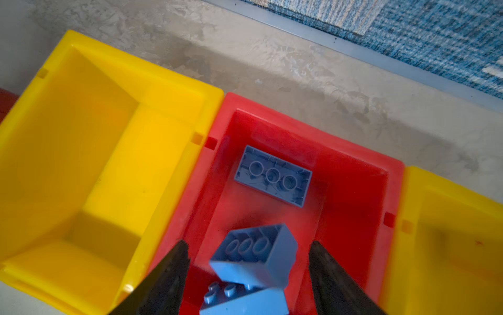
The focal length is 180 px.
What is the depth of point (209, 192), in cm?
12.4
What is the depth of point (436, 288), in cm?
16.0
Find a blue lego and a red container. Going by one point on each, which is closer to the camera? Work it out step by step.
Blue lego: at (266, 173), depth: about 15.5 cm
Red container: at (346, 214), depth: about 13.0 cm
Compare the depths: 13.0 < 15.5
Closer: red container
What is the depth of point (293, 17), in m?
0.243
